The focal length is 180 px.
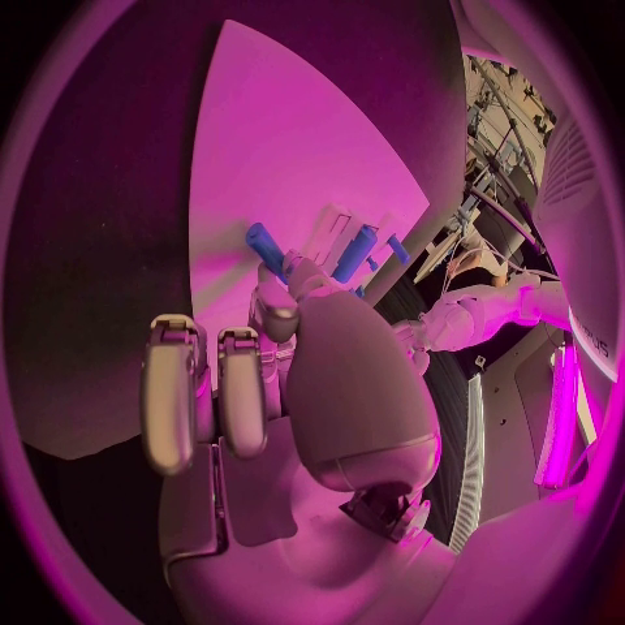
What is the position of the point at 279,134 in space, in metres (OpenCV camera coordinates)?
(-0.016, -0.079, 0.078)

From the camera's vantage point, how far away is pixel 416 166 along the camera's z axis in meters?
0.169

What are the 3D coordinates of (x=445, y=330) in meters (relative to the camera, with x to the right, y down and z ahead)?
(0.304, 0.034, 0.313)

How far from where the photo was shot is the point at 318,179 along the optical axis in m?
0.117

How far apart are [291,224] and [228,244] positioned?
0.169ft

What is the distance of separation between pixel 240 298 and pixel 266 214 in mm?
77

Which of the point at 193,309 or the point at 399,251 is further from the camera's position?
the point at 399,251

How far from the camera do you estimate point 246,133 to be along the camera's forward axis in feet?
0.225

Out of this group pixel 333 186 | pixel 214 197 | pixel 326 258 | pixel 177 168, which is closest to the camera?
pixel 177 168

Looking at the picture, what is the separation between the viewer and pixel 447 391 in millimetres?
1606

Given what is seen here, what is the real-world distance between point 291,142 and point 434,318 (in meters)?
0.408

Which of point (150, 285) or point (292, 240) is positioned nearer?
point (150, 285)

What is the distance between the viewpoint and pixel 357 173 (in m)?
0.132

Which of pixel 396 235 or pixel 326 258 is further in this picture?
pixel 396 235

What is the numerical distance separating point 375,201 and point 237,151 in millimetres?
158

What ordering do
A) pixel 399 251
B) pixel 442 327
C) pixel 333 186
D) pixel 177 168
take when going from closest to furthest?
pixel 177 168 < pixel 333 186 < pixel 399 251 < pixel 442 327

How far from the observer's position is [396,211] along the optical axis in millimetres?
223

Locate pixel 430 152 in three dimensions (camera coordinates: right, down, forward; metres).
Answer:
(0.165, -0.170, 0.163)

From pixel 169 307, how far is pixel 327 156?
153 millimetres

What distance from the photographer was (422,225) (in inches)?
14.10

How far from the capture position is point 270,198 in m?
0.107

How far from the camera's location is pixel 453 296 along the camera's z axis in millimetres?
326

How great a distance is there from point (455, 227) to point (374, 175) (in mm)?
1708
